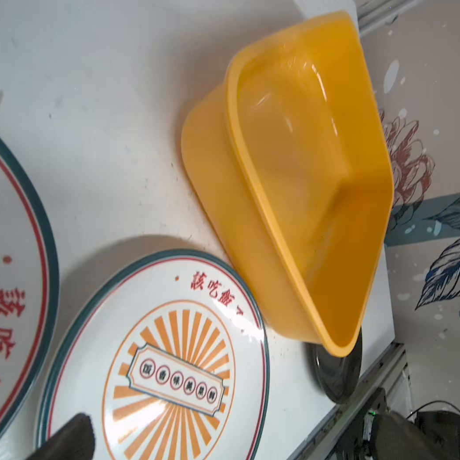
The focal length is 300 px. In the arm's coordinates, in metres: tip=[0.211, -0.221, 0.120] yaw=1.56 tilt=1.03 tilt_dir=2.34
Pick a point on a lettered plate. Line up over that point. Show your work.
Lettered plate: at (161, 365)
Where the gripper would land: (87, 380)
Error right in the image ≈ 0.051 m
Error up in the image ≈ 0.001 m
Image right, in the arm's axes = (cos(yaw), sin(yaw)) = (cos(1.56), sin(1.56)) = (0.011, 1.000)
Image up, in the arm's axes = (-sin(yaw), cos(yaw)) = (-1.000, 0.011)
Move = error right × image right + error up × image up = 0.051 × (0.011, 1.000) + 0.001 × (-1.000, 0.011) = (0.000, 0.051) m
Target = tip + move = (0.211, -0.221) + (0.000, 0.051) = (0.211, -0.170) m
Distance to move = √(0.000² + 0.051²) = 0.051 m
Lined up before the move (within 0.02 m)? 0.051 ≥ 0.02, so no
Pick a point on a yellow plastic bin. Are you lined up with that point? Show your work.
Yellow plastic bin: at (284, 152)
Where the gripper would land: (87, 380)
Error right in the image ≈ 0.211 m
Error up in the image ≈ 0.210 m
Image right, in the arm's axes = (cos(yaw), sin(yaw)) = (cos(1.56), sin(1.56)) = (0.011, 1.000)
Image up, in the arm's axes = (-sin(yaw), cos(yaw)) = (-1.000, 0.011)
Move = error right × image right + error up × image up = 0.211 × (0.011, 1.000) + 0.210 × (-1.000, 0.011) = (-0.208, 0.213) m
Target = tip + move = (0.211, -0.221) + (-0.208, 0.213) = (0.003, -0.008) m
Distance to move = √((-0.208)² + 0.213²) = 0.298 m
Lined up (within 0.02 m)? 0.298 ≥ 0.02, so no
